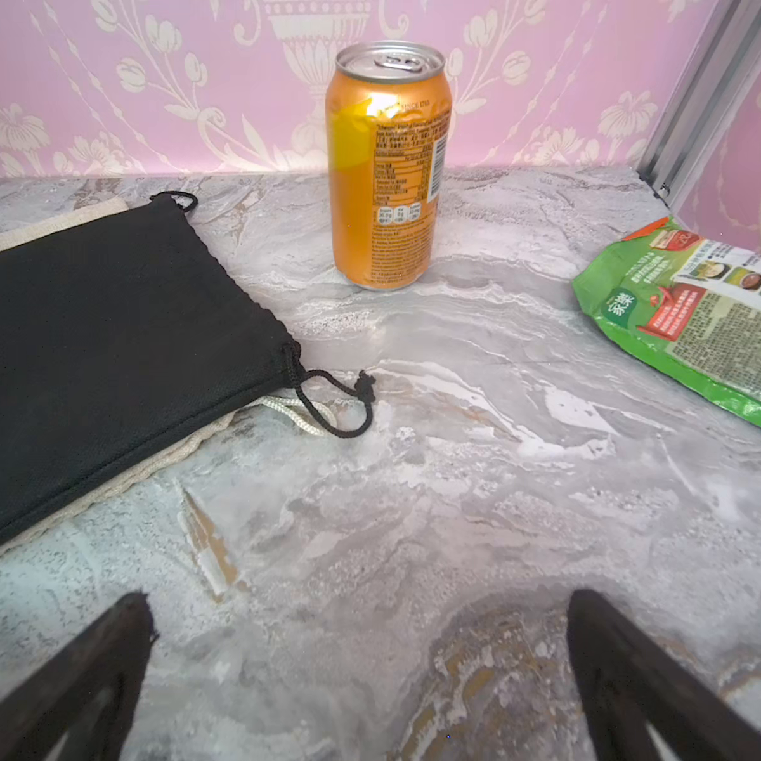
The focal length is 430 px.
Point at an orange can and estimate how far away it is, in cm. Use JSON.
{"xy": [387, 93], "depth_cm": 19.6}
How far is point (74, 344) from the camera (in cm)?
22.6
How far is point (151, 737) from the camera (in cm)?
14.3
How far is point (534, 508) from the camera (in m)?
0.191
